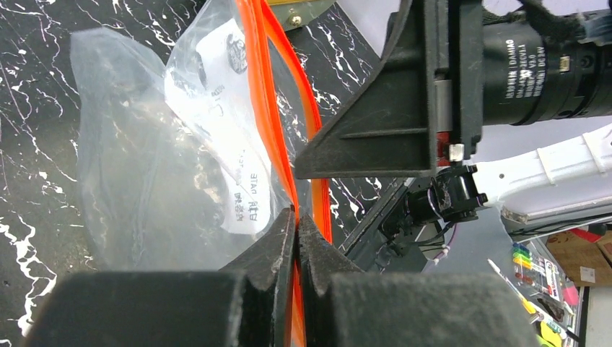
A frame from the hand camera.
1. How much larger is the depth of the surface at x=334, y=199 than that of the surface at x=88, y=103?
The gap is 5.5 inches.
2. How much larger is the depth of the surface at x=564, y=176 than that of the surface at x=444, y=111?
The gap is 9.6 inches.
3. How much larger is the depth of the surface at x=79, y=34 than that of the surface at x=564, y=56?
The gap is 9.6 inches.
